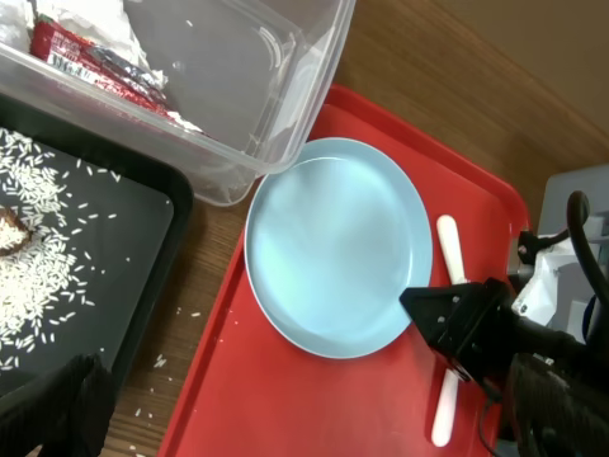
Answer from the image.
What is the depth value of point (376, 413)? Point (376, 413) has a depth from the camera of 0.36 m.
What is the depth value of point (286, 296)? Point (286, 296) has a depth from the camera of 0.34 m.
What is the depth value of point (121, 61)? Point (121, 61) has a depth from the camera of 0.28 m.
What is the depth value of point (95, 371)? Point (95, 371) has a depth from the camera of 0.09 m.
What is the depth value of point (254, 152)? Point (254, 152) has a depth from the camera of 0.35 m.
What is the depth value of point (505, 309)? Point (505, 309) has a depth from the camera of 0.29 m.
